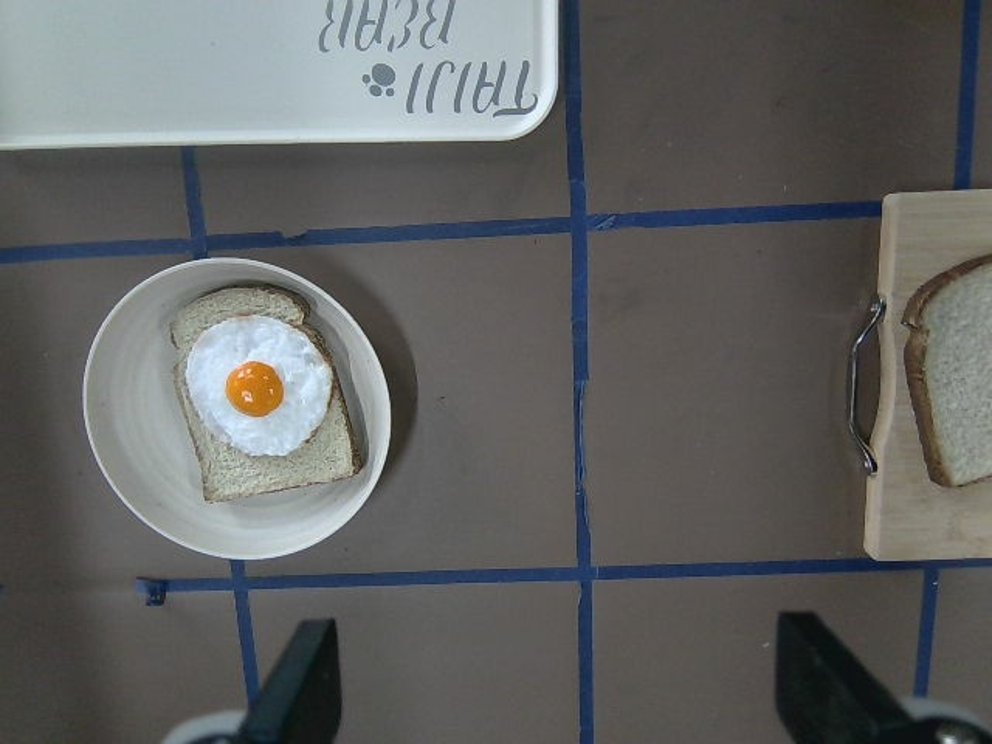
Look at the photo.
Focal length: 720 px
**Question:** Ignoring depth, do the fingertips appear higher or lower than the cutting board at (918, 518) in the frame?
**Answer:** Lower

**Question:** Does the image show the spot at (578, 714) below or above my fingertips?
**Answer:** Below

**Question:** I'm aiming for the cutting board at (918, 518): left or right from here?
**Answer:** Right

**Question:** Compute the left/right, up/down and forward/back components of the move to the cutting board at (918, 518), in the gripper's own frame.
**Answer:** 10.3 inches right, 2.8 inches down and 12.0 inches forward

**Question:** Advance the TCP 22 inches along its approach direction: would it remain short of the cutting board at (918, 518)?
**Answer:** No

